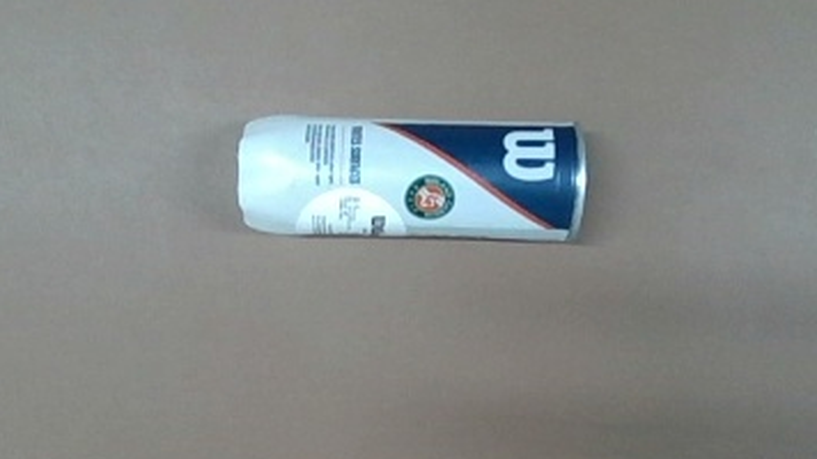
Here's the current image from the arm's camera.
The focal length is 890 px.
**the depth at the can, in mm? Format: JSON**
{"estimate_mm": 545}

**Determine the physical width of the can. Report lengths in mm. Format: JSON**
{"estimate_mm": 70}

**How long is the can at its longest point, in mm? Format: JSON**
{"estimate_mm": 213}

